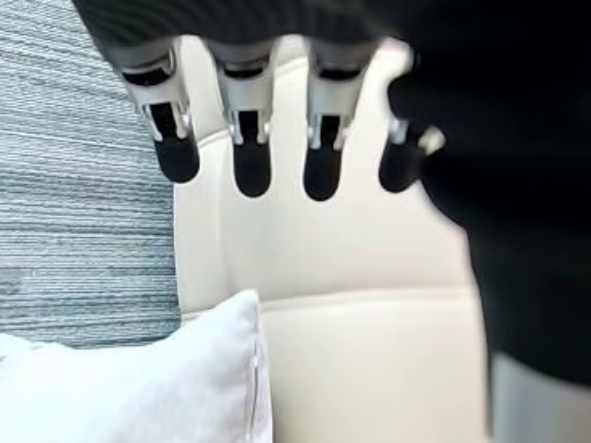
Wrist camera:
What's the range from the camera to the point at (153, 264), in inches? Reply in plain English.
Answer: Seen from the camera, the point at (153, 264) lies at a depth of 26.1 inches.
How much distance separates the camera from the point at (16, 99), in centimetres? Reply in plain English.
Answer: Measured from the camera, the point at (16, 99) is 63.2 centimetres away.
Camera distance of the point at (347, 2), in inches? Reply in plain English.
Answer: The point at (347, 2) lies at roughly 2.8 inches from the camera.
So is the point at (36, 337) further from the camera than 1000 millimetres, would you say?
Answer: No.
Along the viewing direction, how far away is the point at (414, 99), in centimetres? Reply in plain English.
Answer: Along the camera's viewing axis, the point at (414, 99) is 6.6 centimetres out.
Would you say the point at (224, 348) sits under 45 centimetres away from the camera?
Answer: Yes.
